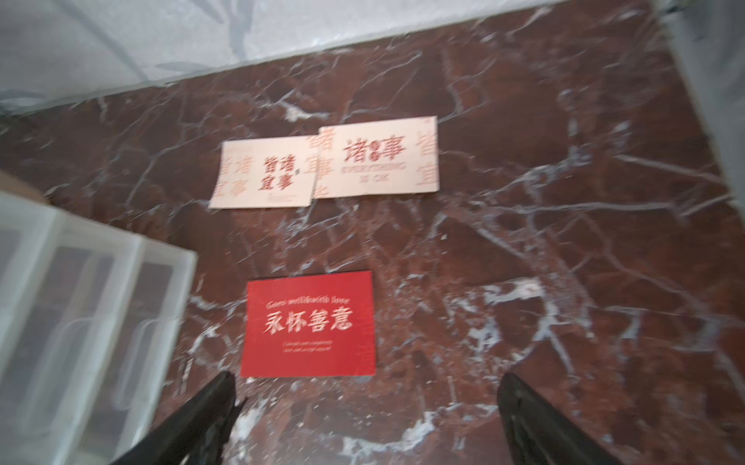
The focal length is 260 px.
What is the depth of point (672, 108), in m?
0.26
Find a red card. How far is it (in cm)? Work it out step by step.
Pixel: (311, 325)
Endpoints: (246, 326), (373, 323)
Span in the image = √((373 − 246)² + (326 − 323)²) = 127 px
Actual span ≈ 14.2 cm
Depth = focal length × actual span ÷ span in the image = 260 × 14.2 ÷ 127 = 29.1 cm
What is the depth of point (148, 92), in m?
0.45
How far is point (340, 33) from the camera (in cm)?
40.1
